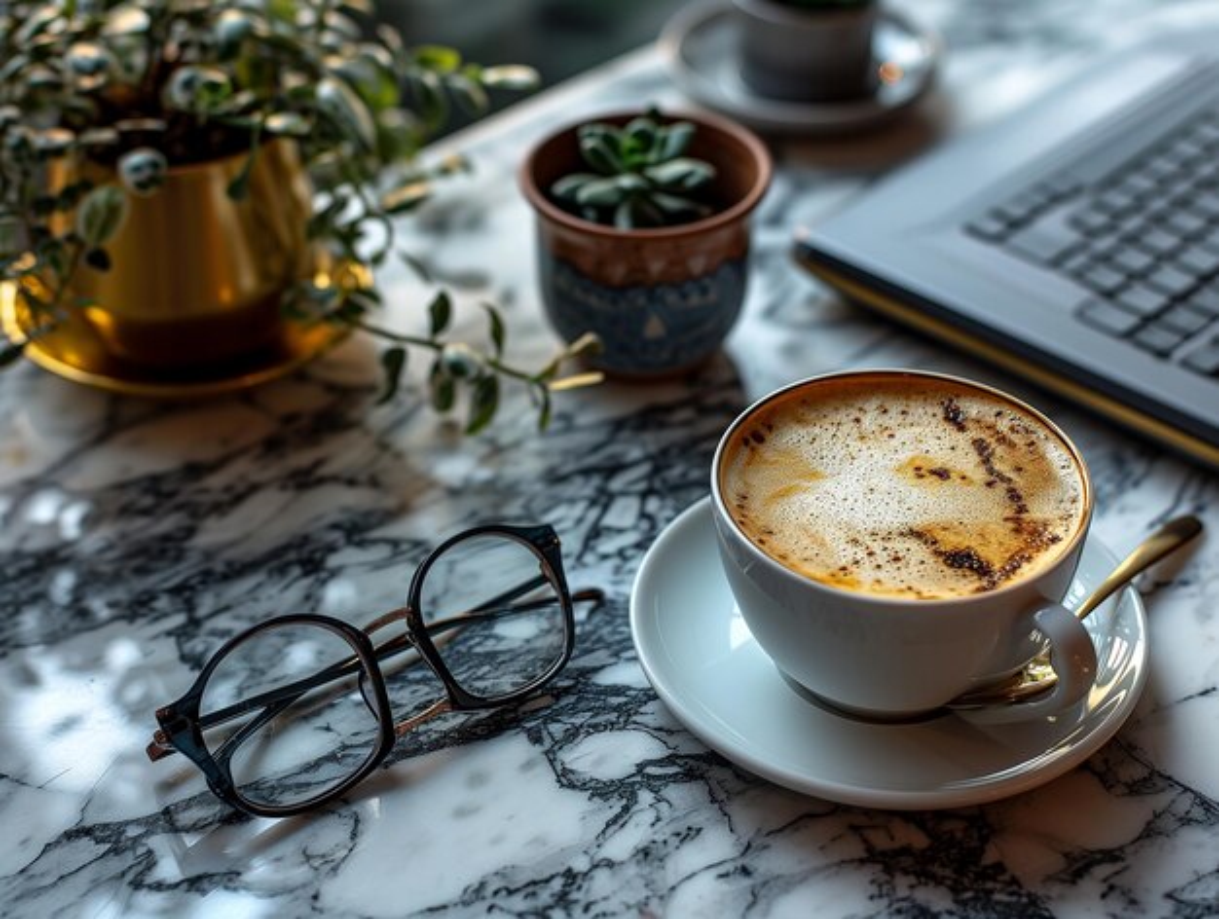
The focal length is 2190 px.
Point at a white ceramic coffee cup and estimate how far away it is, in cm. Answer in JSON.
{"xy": [906, 631], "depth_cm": 59.1}
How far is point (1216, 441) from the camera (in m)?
0.721
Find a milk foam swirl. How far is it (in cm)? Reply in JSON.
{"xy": [904, 485], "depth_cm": 63.8}
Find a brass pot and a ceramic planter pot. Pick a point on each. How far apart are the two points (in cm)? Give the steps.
Brass pot: pixel (201, 261), depth ≈ 74.5 cm
Ceramic planter pot: pixel (649, 265), depth ≈ 75.0 cm
Offset across the image ≈ 15.2 cm
Depth offset = 75.0 − 74.5 = 0.5 cm
Straight-line distance = √(offset across the image² + depth offset²) = √(15.2² + 0.5²) = 15.2 cm
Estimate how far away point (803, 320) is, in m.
0.826
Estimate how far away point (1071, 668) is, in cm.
59.7
